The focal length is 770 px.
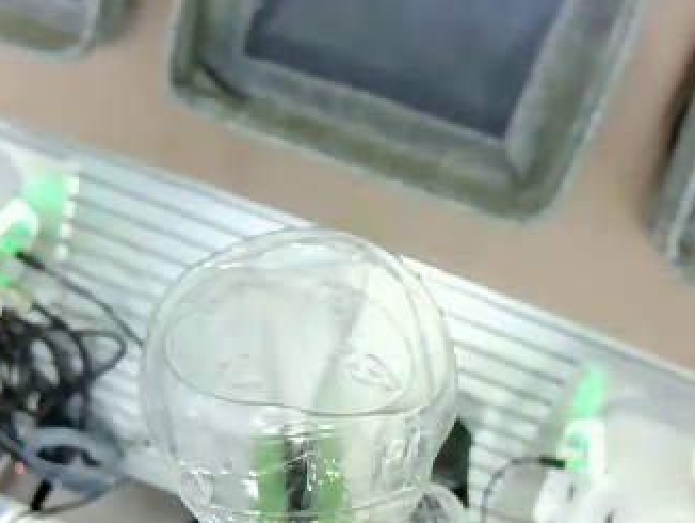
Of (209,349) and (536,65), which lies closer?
(209,349)

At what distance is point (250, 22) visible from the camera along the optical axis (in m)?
0.559

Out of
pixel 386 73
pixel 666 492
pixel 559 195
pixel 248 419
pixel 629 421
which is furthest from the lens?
pixel 629 421

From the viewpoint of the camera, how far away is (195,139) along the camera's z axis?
0.617 meters

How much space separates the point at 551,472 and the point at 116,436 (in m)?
0.552

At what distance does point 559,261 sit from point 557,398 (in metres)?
0.277

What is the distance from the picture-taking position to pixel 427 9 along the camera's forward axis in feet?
1.773

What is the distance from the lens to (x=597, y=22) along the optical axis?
1.657 ft

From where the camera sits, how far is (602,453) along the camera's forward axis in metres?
0.788

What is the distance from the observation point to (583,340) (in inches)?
31.91

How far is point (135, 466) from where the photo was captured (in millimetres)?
995

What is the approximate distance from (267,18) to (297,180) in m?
0.133

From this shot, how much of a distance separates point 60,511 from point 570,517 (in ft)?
2.220

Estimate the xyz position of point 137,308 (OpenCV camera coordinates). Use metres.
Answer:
(-0.241, 0.054, 0.874)

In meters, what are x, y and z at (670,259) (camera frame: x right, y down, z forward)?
(0.226, -0.003, 0.515)

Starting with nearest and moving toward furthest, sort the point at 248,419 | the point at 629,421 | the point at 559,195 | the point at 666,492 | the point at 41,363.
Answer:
the point at 248,419 < the point at 559,195 < the point at 666,492 < the point at 629,421 < the point at 41,363

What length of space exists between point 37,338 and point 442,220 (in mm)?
556

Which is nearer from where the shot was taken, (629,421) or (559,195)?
(559,195)

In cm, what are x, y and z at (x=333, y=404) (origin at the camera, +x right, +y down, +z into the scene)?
(-0.2, 2.3, 12.4)

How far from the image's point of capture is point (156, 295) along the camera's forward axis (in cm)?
86.7

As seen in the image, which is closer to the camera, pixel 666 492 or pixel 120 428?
pixel 666 492

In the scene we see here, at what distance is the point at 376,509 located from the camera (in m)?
0.112
